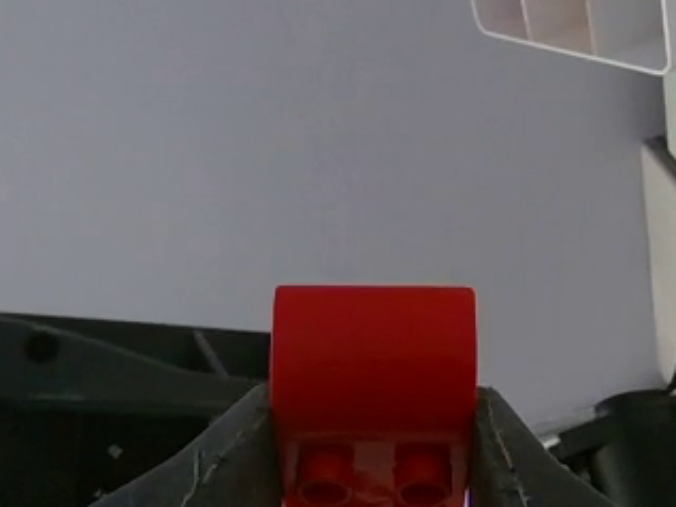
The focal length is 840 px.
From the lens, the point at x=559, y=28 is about 47cm away.
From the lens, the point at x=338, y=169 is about 70cm away.
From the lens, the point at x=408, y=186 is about 71cm away.
